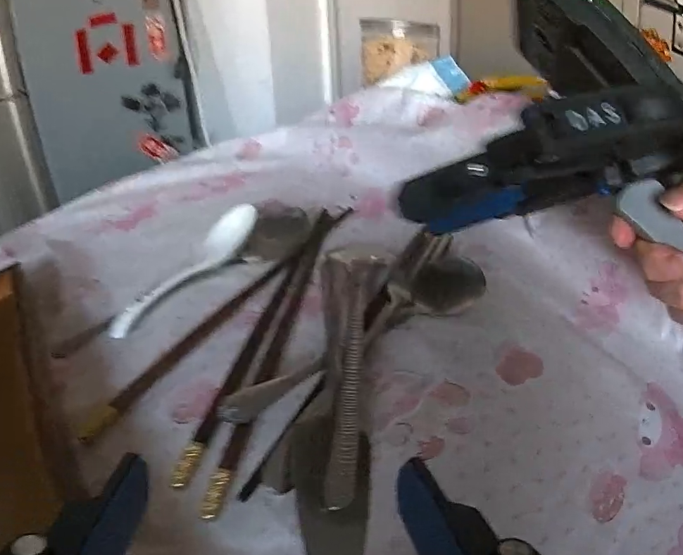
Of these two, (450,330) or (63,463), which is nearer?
(63,463)

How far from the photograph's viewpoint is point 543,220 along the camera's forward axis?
309 millimetres

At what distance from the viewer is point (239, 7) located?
0.75m

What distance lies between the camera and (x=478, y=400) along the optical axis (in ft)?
0.66

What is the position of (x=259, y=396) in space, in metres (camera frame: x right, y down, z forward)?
(-0.037, 0.054, 0.190)

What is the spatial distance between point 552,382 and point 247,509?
168 millimetres

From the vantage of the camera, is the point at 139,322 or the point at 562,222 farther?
the point at 562,222

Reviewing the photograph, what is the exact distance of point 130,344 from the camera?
0.724ft

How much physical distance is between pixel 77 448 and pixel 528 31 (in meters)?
0.32

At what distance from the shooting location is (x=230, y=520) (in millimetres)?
144

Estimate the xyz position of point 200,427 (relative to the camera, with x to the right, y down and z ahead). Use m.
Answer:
(-0.062, 0.066, 0.176)

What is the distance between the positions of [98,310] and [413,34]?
45.2 cm

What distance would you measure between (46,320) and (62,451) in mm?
128

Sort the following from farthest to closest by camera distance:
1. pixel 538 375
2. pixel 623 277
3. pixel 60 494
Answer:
pixel 623 277, pixel 538 375, pixel 60 494

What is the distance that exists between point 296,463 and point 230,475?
27mm

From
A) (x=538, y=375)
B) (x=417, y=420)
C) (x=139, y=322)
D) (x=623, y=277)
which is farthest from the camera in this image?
(x=623, y=277)

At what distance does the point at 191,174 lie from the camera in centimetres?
41.7

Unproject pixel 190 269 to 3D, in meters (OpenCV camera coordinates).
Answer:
(-0.097, -0.007, 0.270)

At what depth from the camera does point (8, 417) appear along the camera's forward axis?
165 millimetres

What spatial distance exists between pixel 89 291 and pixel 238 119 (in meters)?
0.76

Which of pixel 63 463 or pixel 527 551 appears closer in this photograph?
pixel 527 551

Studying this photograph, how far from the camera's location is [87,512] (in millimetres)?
70

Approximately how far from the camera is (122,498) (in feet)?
0.27
